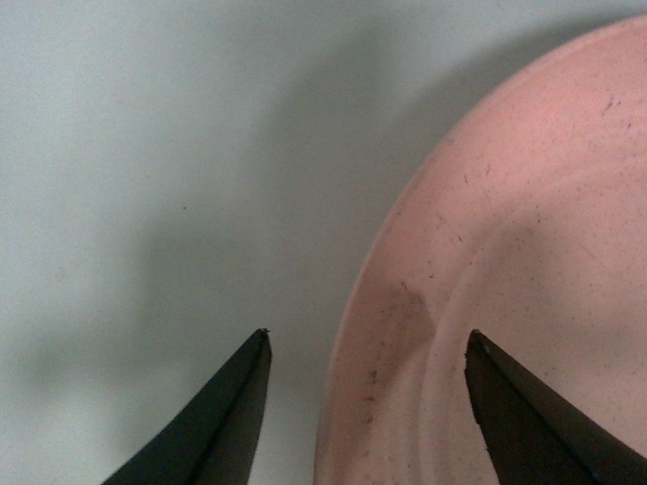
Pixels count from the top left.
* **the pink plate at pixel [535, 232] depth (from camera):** 4.6 inches
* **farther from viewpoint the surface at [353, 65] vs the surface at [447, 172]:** the surface at [353, 65]
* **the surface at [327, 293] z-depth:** 4.6 inches
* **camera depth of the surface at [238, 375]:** 3.2 inches
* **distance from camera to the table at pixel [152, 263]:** 4.4 inches
